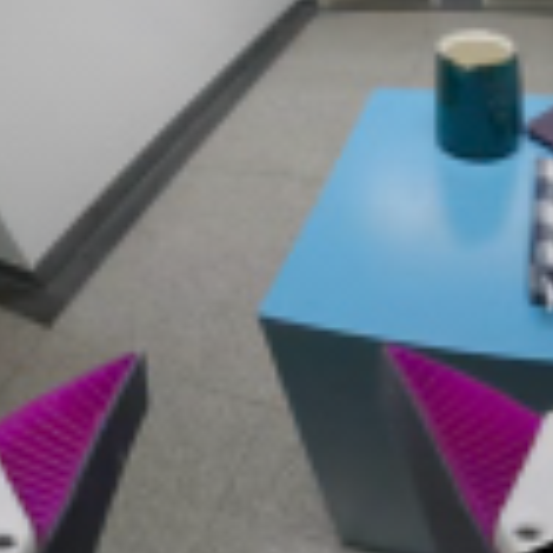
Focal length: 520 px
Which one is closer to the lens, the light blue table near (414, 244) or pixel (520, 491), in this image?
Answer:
Pixel (520, 491).
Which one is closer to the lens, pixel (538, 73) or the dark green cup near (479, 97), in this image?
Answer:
The dark green cup near (479, 97).
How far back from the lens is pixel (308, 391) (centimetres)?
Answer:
52.8 cm.
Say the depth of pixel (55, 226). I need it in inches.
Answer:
75.2 in.
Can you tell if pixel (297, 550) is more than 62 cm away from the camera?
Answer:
Yes.
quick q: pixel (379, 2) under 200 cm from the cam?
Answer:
No.
